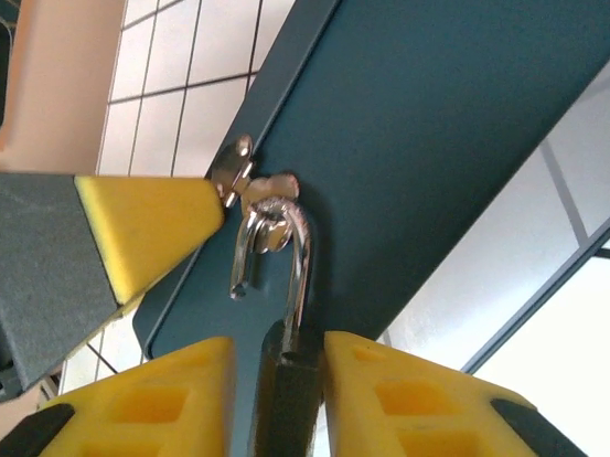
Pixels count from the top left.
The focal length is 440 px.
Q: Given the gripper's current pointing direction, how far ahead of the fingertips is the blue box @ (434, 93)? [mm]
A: 23 mm
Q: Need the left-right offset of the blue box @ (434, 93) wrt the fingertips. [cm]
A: 3.3 cm right
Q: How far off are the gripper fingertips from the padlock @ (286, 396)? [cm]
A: 1.8 cm
